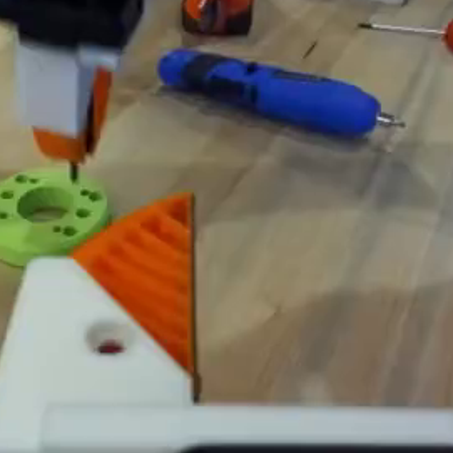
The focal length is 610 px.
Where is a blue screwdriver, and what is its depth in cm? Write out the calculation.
Position in the image: (306, 101)
Endpoints: (159, 63), (404, 125)
Apparent size = sqrt((404 - 159)**2 + (125 - 63)**2) = 253 px
Real size ~ 23.0 cm
Distance from the camera = focal length * real size / apparent size = 610 * 23.0 / 253 = 55.5 cm
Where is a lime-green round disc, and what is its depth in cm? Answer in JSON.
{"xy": [44, 213], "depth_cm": 43.4}
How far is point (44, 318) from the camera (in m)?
0.136
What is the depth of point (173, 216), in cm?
17.6
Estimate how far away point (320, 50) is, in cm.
67.3
